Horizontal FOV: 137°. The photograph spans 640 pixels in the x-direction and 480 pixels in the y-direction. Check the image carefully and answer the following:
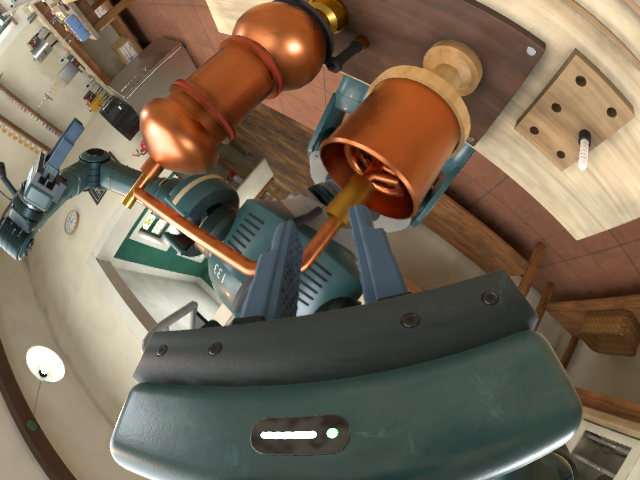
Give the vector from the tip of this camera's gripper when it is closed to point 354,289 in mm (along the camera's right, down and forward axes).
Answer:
(57, 92, 301)

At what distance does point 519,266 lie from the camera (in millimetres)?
1404

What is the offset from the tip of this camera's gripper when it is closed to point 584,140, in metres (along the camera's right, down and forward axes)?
(0.271, -0.096, 0.012)

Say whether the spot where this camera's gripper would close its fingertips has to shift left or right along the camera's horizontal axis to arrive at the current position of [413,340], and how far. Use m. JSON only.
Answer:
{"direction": "right", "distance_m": 0.017}

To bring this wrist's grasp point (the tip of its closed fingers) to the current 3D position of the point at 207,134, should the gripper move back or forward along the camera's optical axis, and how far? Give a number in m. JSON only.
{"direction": "forward", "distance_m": 0.061}

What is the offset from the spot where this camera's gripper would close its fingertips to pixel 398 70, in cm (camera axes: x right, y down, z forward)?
(6.2, -13.2, 2.9)

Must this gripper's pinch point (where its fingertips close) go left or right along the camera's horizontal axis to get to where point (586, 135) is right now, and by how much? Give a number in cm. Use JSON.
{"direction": "right", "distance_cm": 27.4}

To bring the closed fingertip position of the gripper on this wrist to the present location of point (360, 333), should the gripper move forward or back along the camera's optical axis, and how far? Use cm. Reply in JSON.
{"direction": "back", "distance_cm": 9.5}

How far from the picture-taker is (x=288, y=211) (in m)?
0.433

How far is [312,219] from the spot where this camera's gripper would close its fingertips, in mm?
291

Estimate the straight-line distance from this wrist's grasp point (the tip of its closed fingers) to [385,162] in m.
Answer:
0.058

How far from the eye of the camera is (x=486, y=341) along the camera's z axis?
4.6 centimetres

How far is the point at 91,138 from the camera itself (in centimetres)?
251.6

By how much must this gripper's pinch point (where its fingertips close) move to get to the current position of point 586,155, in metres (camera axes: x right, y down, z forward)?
(0.260, -0.077, 0.007)

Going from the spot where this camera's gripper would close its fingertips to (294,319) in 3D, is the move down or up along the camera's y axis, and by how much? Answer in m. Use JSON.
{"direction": "down", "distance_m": 0.027}

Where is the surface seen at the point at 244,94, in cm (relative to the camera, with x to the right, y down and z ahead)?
(-7.2, -13.9, 22.2)

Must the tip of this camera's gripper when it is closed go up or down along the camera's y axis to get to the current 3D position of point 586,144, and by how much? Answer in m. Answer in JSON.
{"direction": "up", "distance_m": 0.091}

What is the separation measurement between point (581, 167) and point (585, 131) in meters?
0.052
